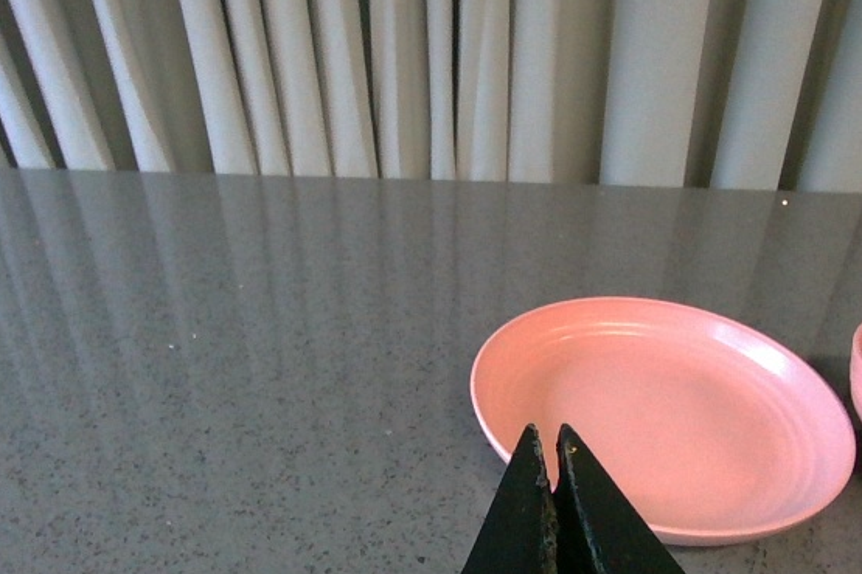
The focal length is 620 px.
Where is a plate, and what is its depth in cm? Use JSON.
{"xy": [722, 438], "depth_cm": 33.0}
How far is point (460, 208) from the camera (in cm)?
64.2
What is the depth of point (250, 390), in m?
0.36
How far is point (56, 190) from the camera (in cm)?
65.7
